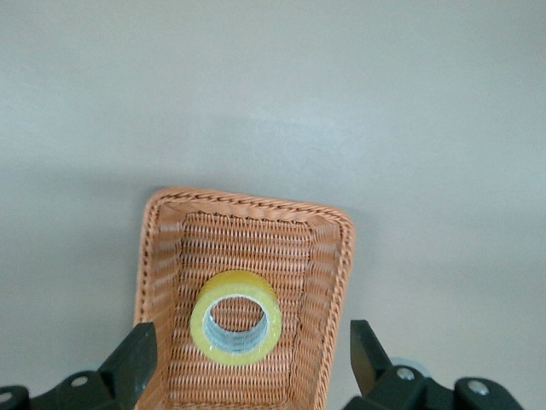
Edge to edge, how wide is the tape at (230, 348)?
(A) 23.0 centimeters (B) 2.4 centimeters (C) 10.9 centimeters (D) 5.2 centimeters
C
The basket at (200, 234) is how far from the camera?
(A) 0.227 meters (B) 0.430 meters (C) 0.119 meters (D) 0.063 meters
B
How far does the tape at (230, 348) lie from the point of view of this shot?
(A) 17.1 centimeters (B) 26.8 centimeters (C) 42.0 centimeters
C
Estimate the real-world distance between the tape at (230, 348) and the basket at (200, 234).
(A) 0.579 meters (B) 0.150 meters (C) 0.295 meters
B
